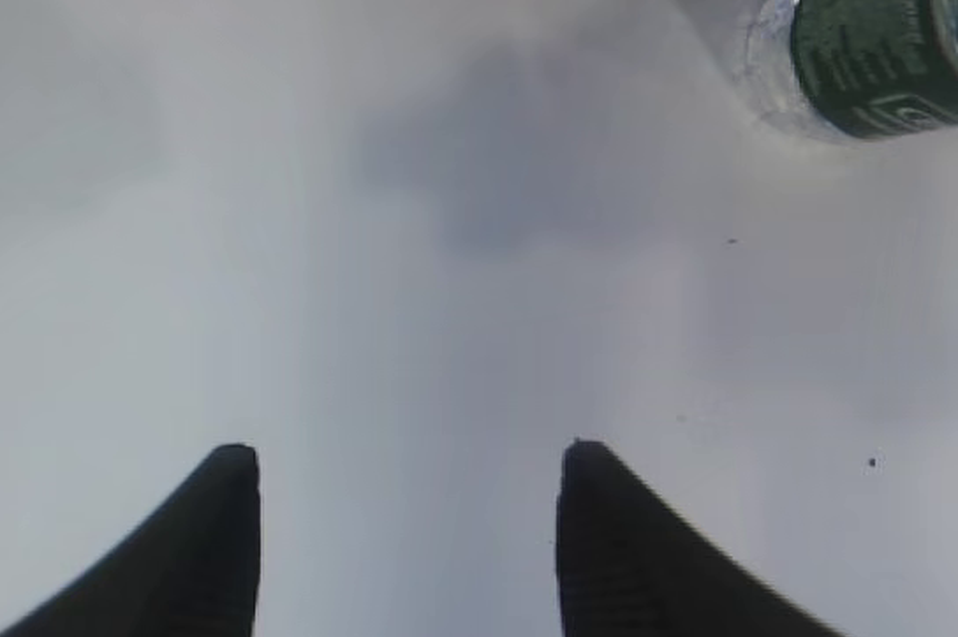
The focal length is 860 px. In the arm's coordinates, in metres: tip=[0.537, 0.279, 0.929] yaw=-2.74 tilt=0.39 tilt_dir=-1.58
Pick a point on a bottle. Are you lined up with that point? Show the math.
Bottle: at (849, 58)
Where the gripper would land: (324, 371)
Offset right in the picture ≈ 0.138 m
Offset up in the picture ≈ 0.091 m
Picture right, in the arm's axes = (cos(yaw), sin(yaw)) = (cos(-2.74), sin(-2.74)) = (-0.920, -0.391)
Picture up, in the arm's axes = (-sin(yaw), cos(yaw)) = (0.391, -0.920)
Move = offset right × picture right + offset up × picture up = 0.138 × (-0.920, -0.391) + 0.091 × (0.391, -0.920) = (-0.091, -0.138) m
Goal = tip + move = (0.537, 0.279) + (-0.091, -0.138) = (0.446, 0.141) m
Length of the move = √((-0.091)² + (-0.138)²) = 0.165 m
Lined up (within 0.02 m)? 0.165 ≥ 0.02, so no
